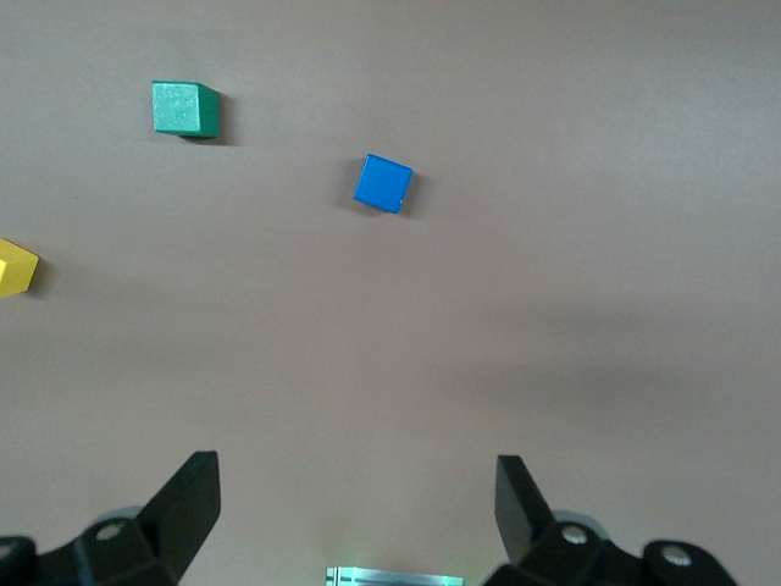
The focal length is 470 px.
**Which way does the green cube seen at (x=186, y=106) travel if it's shoved inward, toward the photo's middle, right or left?
1) left 2) right**
2

**Suppose the green cube seen at (x=186, y=106) stays put and the blue block seen at (x=383, y=182) is blown away from it. Would the blue block seen at (x=383, y=182) drift to the right in the photo?
1) no 2) yes**
2

